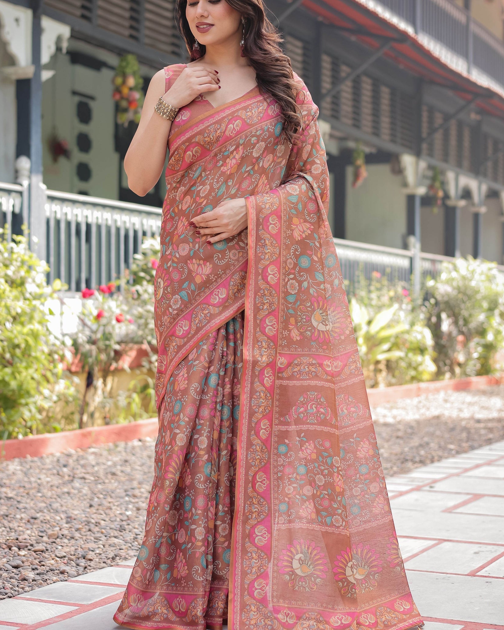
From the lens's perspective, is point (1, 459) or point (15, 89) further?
point (15, 89)

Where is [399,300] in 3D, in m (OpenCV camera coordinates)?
(1.75, -0.17, 10.95)

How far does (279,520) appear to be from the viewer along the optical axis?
93.6 inches

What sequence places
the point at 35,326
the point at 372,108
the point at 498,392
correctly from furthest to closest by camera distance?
the point at 372,108 → the point at 498,392 → the point at 35,326

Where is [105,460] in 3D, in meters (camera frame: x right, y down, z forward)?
(-0.86, 0.85, 5.42)

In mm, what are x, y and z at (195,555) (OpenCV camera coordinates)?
(-146, 618, 2378)

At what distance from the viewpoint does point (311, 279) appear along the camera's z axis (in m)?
2.56

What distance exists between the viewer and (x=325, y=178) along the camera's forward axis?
262cm

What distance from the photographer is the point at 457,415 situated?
825 centimetres

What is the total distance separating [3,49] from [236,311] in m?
5.93

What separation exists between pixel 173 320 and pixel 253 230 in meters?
0.33

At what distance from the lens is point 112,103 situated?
10.2 metres

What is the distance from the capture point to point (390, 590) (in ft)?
8.00

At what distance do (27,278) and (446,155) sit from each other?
11281 millimetres

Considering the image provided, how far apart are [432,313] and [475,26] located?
680cm

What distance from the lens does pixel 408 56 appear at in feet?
39.3

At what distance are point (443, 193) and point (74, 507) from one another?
12.2m

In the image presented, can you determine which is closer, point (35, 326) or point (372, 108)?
point (35, 326)

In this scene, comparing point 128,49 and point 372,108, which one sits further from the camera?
point 372,108

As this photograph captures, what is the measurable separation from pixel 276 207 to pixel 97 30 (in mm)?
5759

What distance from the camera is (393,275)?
12.6 meters

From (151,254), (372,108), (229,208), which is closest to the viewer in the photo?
(229,208)

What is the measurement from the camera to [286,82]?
255 centimetres
